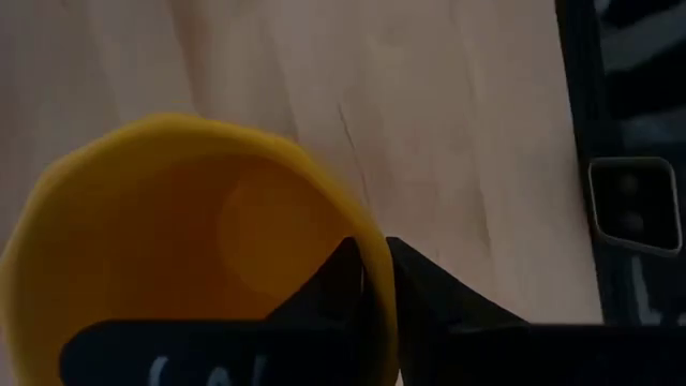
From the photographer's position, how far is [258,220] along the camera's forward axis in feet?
0.490

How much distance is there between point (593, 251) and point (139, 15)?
0.936ft

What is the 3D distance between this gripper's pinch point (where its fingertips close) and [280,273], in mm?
60

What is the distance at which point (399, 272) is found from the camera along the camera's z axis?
0.084m

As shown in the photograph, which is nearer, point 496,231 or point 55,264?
point 55,264

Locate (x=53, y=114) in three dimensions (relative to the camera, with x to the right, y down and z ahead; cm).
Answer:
(-16.1, -4.5, 18.9)

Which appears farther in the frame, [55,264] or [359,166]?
[359,166]

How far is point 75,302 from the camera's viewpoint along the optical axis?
0.306 feet

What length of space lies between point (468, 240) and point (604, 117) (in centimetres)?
10.1

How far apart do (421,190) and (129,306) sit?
0.146 meters

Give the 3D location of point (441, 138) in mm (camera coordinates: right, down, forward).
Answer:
(53, -32, 193)

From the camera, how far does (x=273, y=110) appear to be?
190 mm

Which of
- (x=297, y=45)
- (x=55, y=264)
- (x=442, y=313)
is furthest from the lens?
(x=297, y=45)

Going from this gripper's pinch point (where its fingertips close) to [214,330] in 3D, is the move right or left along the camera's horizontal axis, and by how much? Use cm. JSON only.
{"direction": "left", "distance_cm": 2.3}

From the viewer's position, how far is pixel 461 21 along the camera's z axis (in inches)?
7.40

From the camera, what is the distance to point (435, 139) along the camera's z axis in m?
0.193

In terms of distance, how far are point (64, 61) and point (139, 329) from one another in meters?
0.220

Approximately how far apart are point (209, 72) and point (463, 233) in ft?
0.547

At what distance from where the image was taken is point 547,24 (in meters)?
0.189

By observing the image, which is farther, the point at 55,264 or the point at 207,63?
the point at 207,63

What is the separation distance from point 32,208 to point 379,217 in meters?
0.148

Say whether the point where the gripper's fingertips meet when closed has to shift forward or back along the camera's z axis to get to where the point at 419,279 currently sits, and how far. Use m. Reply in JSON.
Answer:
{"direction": "back", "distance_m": 0.033}

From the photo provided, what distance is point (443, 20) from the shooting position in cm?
18.8

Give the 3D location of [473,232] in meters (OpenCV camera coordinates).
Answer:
(0.073, 0.020, 0.197)

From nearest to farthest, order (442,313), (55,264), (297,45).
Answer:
1. (442,313)
2. (55,264)
3. (297,45)

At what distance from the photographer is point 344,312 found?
0.204 ft

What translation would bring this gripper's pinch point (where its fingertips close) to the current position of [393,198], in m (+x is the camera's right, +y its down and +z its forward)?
(0.017, -0.018, 0.085)
